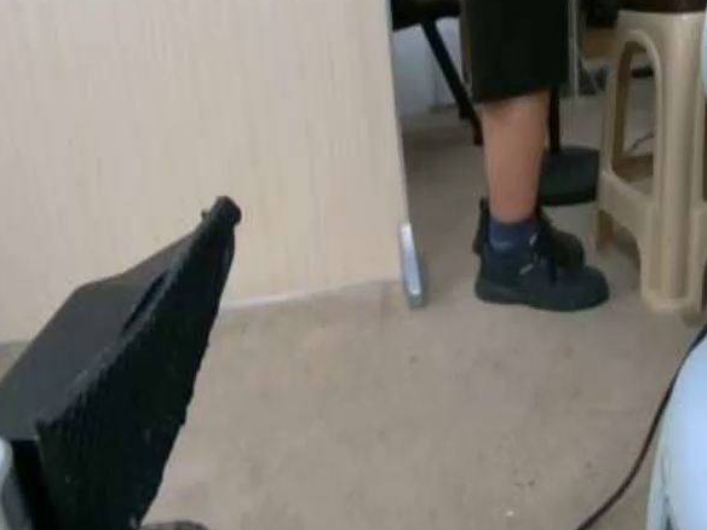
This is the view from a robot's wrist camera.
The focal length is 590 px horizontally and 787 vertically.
1. Need depth of point (659, 79) from the camera.
39in
2. Need depth of point (400, 253) from the camera.
52in
3. Q: distance between point (259, 188) and point (489, 304)?
21in
4. Estimate how far from the lens point (259, 188) is.
51in
5. From point (400, 253), how far is point (659, 79)?
24in
6. Compute the depth of point (386, 306) in camera coordinates.
50in
7. Range to point (689, 501)?
17in
8. Judge whether point (343, 385) lies more than 20in away from the camera.
yes
